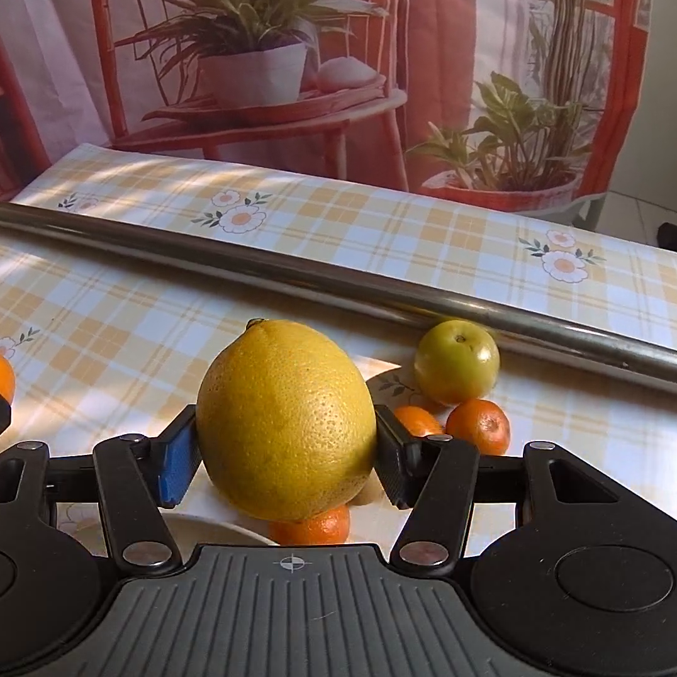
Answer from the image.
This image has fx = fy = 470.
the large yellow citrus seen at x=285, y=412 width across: 2 in.
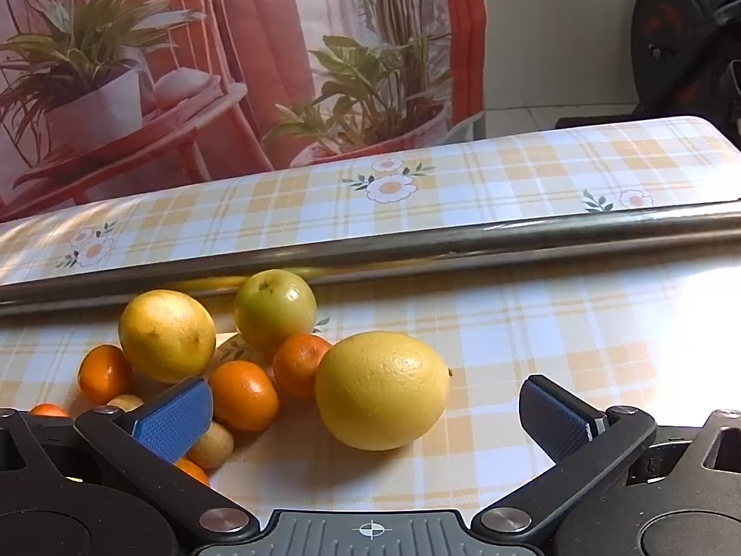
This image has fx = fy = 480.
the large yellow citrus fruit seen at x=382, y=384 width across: 2 in.
